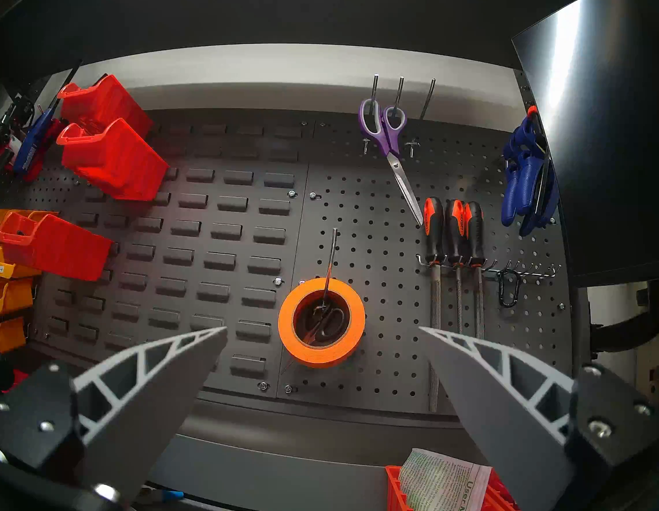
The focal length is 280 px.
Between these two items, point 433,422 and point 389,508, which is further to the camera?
point 433,422

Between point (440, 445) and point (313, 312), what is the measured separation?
0.870 ft

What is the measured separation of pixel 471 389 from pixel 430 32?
66.3cm

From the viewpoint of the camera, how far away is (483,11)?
42.3 centimetres

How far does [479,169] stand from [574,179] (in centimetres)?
22.8

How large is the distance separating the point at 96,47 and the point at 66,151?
47.1 centimetres

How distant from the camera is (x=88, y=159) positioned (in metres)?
0.338

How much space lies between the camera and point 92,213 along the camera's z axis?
473 mm

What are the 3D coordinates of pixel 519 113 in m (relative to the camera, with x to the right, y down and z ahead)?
(0.495, -0.368, 0.659)

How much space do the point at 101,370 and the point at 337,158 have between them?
0.484m

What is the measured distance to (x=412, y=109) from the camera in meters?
0.660

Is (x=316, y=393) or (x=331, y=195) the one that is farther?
(x=331, y=195)

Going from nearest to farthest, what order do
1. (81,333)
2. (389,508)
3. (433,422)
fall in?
1. (389,508)
2. (433,422)
3. (81,333)

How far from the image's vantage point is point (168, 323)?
1.364ft

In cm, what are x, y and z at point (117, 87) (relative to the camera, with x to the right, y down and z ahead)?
(-35.8, -28.5, 40.1)

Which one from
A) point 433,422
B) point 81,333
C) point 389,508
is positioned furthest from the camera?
point 81,333

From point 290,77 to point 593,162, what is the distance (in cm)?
69.4

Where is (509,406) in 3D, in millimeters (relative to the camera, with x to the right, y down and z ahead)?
(44, 37, 63)

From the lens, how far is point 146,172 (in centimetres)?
43.5

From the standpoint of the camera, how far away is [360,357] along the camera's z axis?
39.9cm

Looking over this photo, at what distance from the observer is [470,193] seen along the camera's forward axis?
1.544ft

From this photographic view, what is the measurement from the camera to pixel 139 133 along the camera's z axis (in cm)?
49.5
